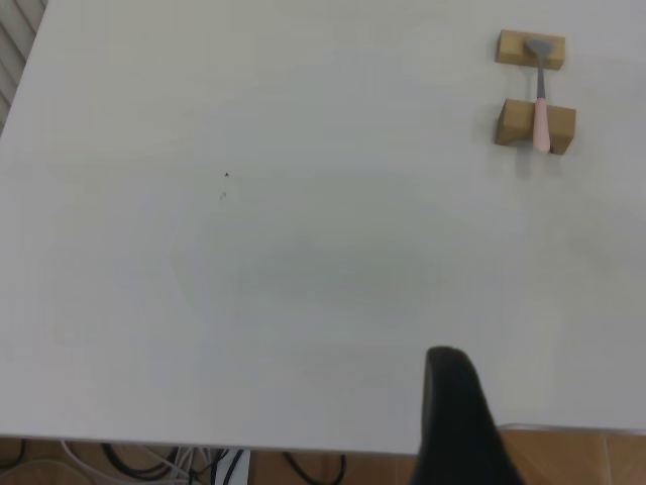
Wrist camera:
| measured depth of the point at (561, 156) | 56.6 centimeters. |
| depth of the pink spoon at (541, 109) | 53.9 centimeters. |
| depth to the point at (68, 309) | 51.6 centimeters. |
